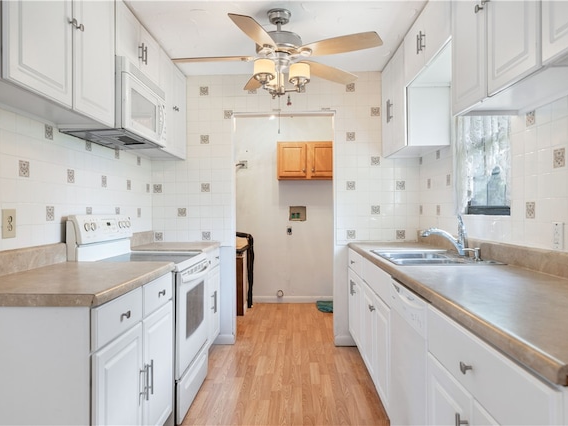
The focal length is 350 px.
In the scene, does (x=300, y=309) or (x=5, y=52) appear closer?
(x=5, y=52)

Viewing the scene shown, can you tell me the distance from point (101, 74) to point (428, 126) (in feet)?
6.73

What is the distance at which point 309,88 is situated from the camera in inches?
120

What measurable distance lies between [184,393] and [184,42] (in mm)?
2310

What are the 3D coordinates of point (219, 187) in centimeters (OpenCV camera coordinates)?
(-57, -23, 306)

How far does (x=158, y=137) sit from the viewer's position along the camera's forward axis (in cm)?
230

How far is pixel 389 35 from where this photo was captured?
2.39m

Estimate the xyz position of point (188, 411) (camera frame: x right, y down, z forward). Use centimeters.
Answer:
(-56, 116, 201)

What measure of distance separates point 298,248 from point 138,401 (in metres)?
3.22

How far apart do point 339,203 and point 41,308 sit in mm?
2338

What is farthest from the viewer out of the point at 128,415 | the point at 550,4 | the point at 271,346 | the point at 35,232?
the point at 271,346

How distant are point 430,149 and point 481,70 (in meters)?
1.27

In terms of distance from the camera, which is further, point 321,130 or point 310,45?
point 321,130

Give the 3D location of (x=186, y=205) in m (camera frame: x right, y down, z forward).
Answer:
(-0.86, -0.07, 3.06)

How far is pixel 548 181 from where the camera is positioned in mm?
1531

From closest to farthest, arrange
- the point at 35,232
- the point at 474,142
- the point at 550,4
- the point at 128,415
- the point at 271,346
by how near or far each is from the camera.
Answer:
the point at 550,4, the point at 128,415, the point at 35,232, the point at 474,142, the point at 271,346

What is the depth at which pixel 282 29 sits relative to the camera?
2297 millimetres

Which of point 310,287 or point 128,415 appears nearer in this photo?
point 128,415

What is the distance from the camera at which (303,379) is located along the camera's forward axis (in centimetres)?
238

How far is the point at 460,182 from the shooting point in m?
2.31

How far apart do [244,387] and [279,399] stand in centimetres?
27

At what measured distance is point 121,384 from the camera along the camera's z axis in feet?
4.18

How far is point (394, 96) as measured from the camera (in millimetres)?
2670
